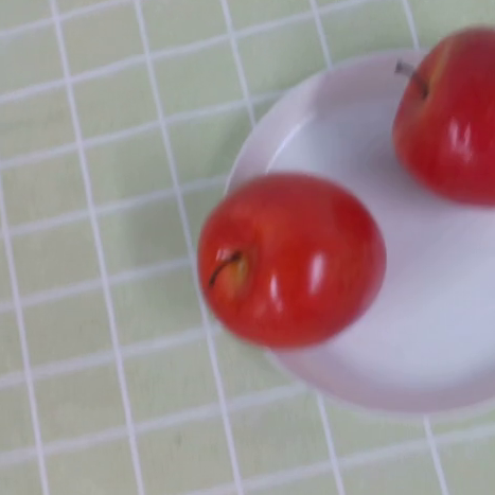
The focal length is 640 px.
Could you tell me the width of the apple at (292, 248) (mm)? about 79mm
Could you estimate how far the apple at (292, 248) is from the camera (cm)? about 25.7cm
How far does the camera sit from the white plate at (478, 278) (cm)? about 32.5cm
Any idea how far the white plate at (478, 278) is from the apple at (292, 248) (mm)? about 114mm
